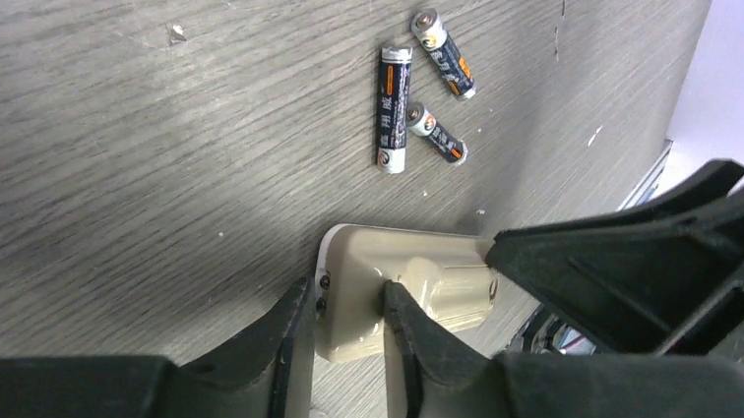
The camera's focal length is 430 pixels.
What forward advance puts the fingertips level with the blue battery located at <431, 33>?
6.1 centimeters.

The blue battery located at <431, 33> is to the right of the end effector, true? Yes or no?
Yes.

